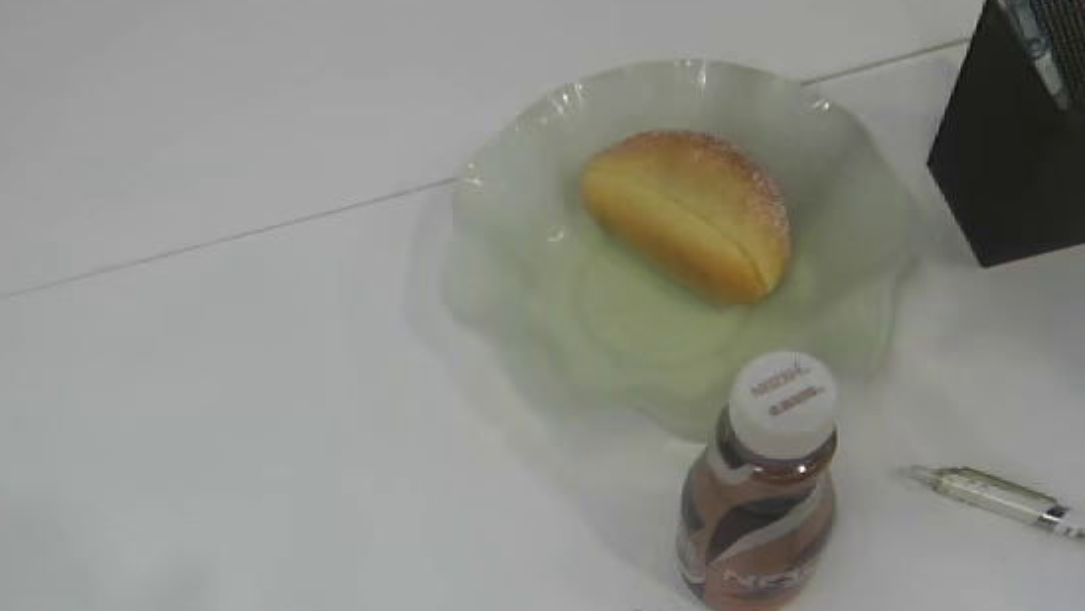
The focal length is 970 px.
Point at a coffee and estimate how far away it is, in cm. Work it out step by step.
Pixel: (757, 493)
Endpoints: (684, 481), (832, 485)
Span in pixels = √((832 − 684)² + (485 − 481)²) = 148 px
Real span ≈ 5.3 cm
Distance from the camera = focal length × real span ÷ span in pixels = 970 × 5.3 ÷ 148 = 34.7 cm
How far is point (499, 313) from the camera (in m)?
0.484
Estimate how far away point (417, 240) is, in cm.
55.6
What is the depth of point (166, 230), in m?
0.592
